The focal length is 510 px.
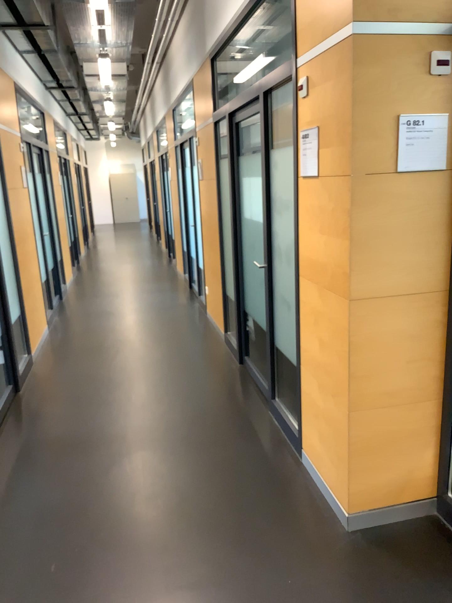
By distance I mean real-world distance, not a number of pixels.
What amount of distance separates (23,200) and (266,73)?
2546 mm

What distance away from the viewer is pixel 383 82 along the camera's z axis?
192 centimetres

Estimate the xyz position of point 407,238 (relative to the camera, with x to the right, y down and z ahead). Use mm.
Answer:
(748, -234, 2074)

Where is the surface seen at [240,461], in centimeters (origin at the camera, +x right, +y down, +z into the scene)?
(9, 95, 289)

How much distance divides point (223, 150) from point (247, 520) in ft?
9.61

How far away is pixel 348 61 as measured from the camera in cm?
189

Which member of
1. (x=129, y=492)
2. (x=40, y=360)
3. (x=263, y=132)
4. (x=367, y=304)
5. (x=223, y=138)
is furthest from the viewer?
(x=40, y=360)

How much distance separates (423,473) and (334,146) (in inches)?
61.1

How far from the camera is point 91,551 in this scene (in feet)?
7.36

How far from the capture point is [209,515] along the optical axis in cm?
243

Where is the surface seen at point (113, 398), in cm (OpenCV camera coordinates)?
(-84, 77, 379)

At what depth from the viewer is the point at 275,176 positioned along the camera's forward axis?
3.05 metres

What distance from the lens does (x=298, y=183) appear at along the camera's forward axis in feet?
8.11

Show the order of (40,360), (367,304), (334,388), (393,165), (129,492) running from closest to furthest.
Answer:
1. (393,165)
2. (367,304)
3. (334,388)
4. (129,492)
5. (40,360)

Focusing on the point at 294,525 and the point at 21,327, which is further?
the point at 21,327

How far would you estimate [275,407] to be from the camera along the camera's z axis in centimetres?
354

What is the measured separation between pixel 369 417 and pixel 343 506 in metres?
0.46

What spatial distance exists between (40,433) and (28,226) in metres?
2.08

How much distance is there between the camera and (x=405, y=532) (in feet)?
7.48

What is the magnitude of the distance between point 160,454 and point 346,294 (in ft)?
5.12

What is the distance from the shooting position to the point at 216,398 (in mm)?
3740

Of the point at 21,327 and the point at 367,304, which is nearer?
the point at 367,304

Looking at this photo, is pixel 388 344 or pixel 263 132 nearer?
pixel 388 344
